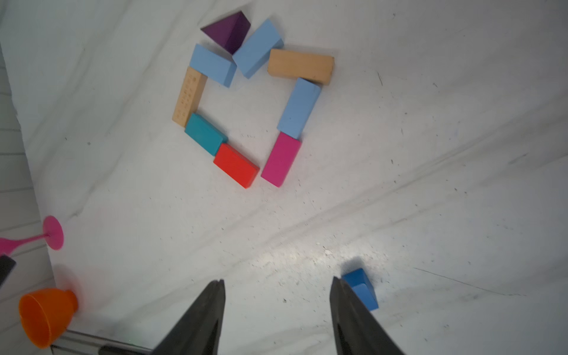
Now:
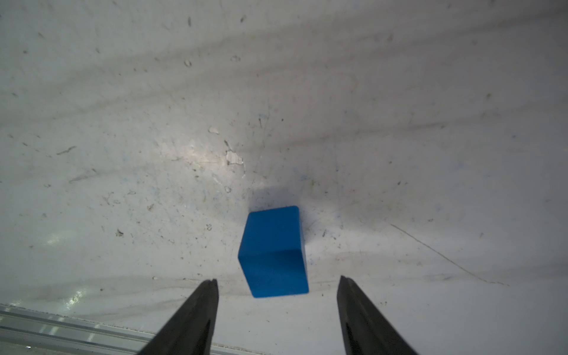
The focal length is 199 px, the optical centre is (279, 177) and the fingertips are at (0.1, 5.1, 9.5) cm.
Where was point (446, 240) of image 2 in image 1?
[451, 270]
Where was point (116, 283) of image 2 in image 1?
[282, 336]
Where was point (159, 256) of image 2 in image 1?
[302, 312]
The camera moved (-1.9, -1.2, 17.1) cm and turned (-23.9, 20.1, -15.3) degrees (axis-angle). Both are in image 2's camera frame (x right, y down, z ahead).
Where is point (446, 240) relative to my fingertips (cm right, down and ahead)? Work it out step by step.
Match in image 1: (451, 270)
Lens distortion: small
Without the rotation = (451, 270) rotated by (23.9, -20.1, 15.3) degrees = (332, 196)
Parallax in x = 332 - 446 = -114 px
Pixels from centre = 332 - 279 = 53 px
Depth = (focal length * move right - pixels from centre * move ahead) / parallax = (199 * (-1.9) - 53 * 17.1) / (-114) = (-378.1 - 906.3) / (-114) = -1284.4 / (-114) = 11.3 cm
Right of the camera: about 9.5 cm
Down from the camera: about 3.3 cm
Offset = (right, down, depth) - fingertips = (9.5, 3.3, 11.3) - (0.1, 5.1, 9.5) = (9.4, -1.8, 1.8) cm
Is that point where the fingertips would close? no
